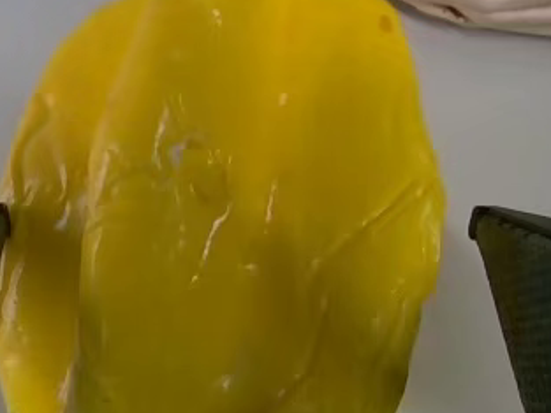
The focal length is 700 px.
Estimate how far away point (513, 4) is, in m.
0.15
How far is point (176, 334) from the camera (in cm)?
7.8
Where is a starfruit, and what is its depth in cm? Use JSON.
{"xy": [224, 195], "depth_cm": 8.2}
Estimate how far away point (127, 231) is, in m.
0.08
